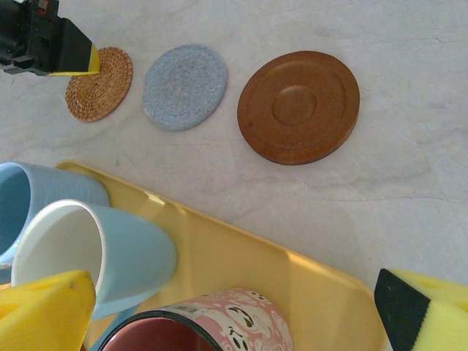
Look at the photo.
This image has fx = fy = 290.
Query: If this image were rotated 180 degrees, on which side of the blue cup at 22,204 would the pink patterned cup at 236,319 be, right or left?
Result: left
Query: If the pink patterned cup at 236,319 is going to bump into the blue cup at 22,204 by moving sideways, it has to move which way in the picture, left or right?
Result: left
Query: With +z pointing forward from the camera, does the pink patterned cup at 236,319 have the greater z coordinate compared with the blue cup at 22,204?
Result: no
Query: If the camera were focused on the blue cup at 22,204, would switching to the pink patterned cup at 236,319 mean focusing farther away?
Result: no
